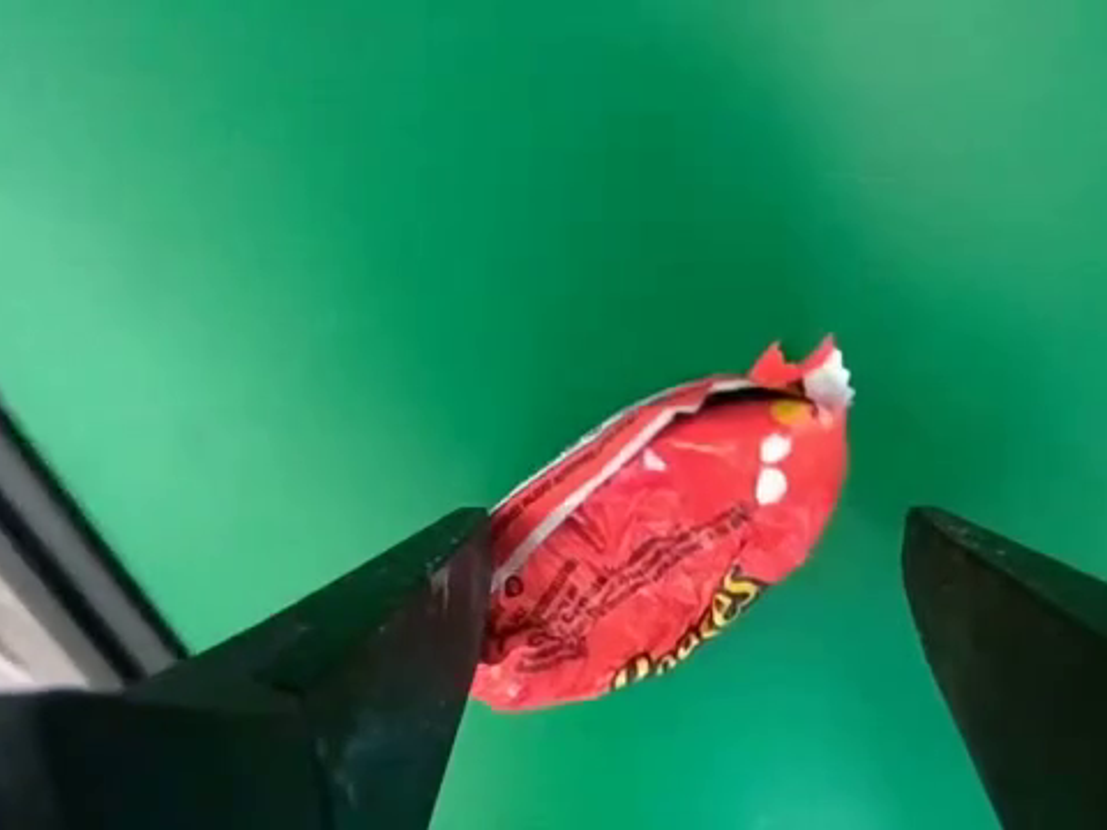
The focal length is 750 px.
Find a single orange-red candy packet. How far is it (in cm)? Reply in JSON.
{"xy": [663, 554], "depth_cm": 10.2}
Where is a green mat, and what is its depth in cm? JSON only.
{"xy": [363, 208], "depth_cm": 10.7}
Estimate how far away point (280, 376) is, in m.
0.12
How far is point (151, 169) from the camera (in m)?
0.11
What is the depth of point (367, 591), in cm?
7.5
